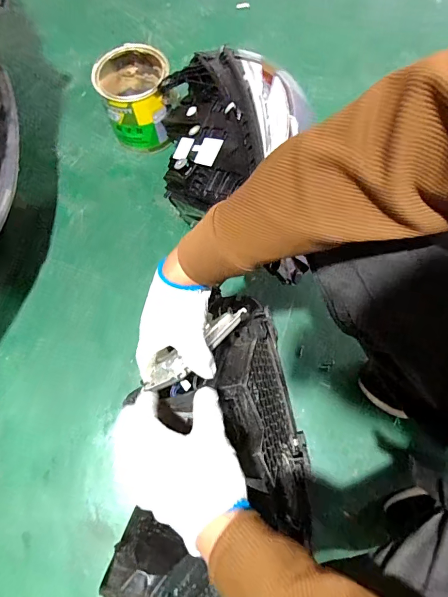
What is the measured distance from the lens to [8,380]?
28.17 inches

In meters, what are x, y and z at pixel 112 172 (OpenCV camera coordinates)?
(-0.257, -0.292, 0.877)

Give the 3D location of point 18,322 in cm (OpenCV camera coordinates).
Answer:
(-40.8, 4.7, 75.3)

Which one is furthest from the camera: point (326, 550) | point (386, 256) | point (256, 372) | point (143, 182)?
point (143, 182)

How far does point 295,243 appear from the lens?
0.347 meters

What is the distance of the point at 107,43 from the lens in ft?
3.423

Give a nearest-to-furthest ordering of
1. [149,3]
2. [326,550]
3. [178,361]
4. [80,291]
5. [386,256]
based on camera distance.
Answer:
[386,256] < [178,361] < [326,550] < [80,291] < [149,3]

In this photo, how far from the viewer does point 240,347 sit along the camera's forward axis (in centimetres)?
57.5

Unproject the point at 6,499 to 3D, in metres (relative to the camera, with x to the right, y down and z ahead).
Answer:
(-0.374, 0.344, 0.651)

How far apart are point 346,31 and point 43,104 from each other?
78.5 centimetres

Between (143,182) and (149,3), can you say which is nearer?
(143,182)

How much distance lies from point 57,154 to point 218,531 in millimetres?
883

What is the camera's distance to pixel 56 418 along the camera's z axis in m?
0.698

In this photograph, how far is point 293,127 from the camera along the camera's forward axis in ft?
2.483

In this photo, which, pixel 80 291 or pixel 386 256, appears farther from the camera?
pixel 80 291

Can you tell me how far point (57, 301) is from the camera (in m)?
0.766

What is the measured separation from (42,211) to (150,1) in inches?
27.20

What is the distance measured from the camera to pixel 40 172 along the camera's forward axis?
870mm

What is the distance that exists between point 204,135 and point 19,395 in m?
0.584

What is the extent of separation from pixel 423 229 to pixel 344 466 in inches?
19.51

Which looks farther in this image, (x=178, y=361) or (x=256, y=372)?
(x=256, y=372)

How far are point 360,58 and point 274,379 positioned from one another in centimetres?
86.9

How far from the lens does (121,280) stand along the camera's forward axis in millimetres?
783
